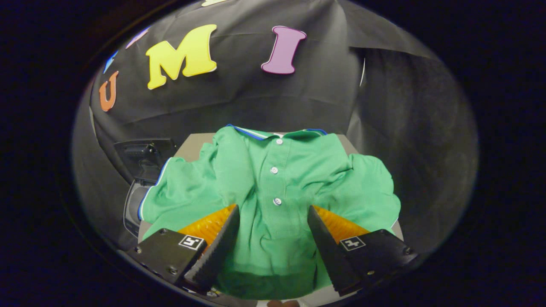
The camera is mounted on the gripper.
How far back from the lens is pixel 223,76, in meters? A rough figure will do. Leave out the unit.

0.47

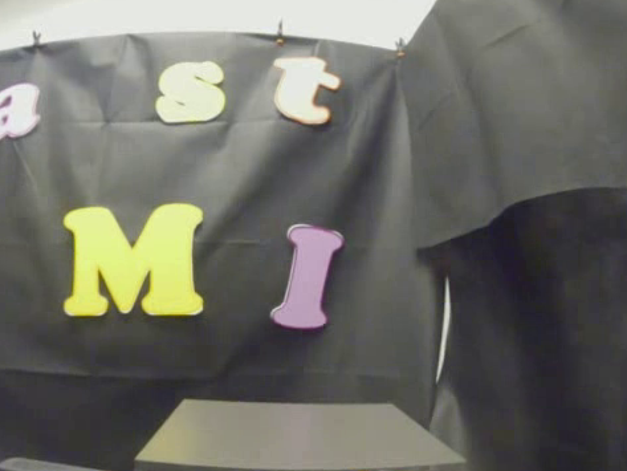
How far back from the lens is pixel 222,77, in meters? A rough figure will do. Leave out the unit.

0.86

